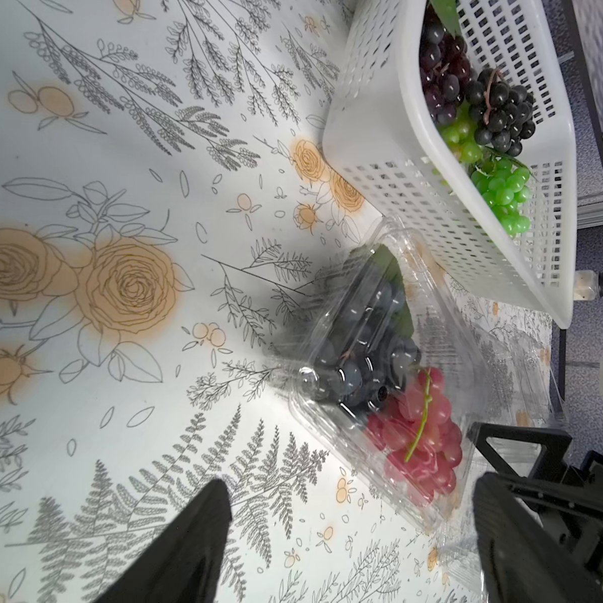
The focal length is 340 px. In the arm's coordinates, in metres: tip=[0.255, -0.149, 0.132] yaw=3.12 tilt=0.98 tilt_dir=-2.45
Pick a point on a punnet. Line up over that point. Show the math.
Punnet: at (381, 398)
Spot straight below the gripper: (176, 424)
Offset right in the picture: about 0.097 m
Offset up in the picture: about 0.006 m
Picture right, in the arm's axes = (cos(yaw), sin(yaw)) = (cos(3.12), sin(3.12)) = (-1.000, 0.022)
Picture up, in the arm's axes = (-sin(yaw), cos(yaw)) = (-0.022, -1.000)
Move = offset right * picture right + offset up * picture up = 0.097 * (-1.000, 0.022) + 0.006 * (-0.022, -1.000) = (-0.097, -0.004) m
Target = tip + move = (0.255, -0.149) + (-0.097, -0.004) = (0.158, -0.153) m
Length of the move = sqrt((-0.097)^2 + (-0.004)^2) = 0.097 m
Lined up already (within 0.02 m)? 0.097 >= 0.02, so no
